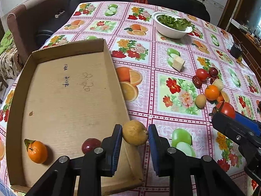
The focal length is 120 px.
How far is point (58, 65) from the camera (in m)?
0.237
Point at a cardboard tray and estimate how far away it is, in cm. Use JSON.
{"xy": [63, 94], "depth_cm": 19.7}
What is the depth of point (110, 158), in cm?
7.3
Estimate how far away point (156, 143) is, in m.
0.086
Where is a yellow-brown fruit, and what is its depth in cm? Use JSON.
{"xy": [135, 132], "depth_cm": 10.7}
